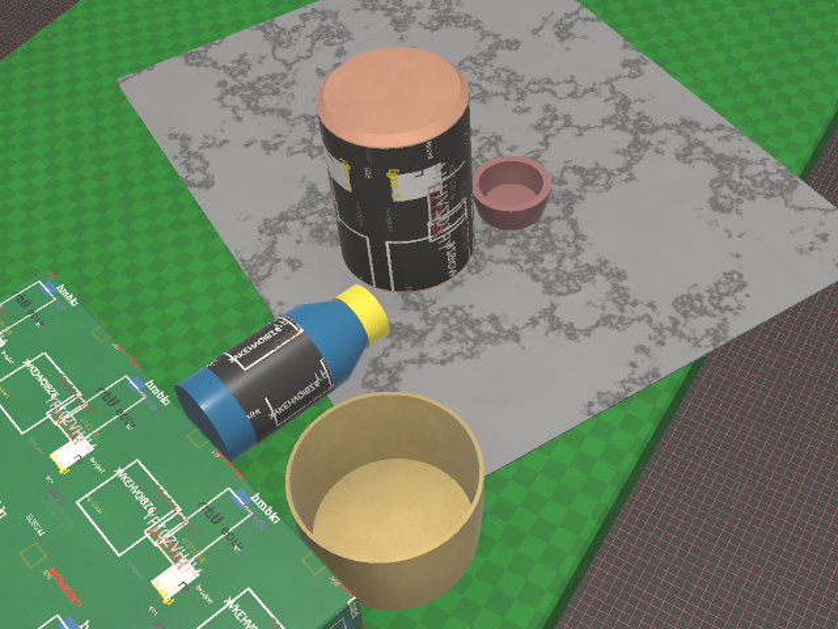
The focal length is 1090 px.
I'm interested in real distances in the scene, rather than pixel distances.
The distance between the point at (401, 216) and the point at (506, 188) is 111 millimeters.
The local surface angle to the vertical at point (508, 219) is 10°.
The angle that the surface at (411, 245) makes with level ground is 90°.
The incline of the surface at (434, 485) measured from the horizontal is 0°.
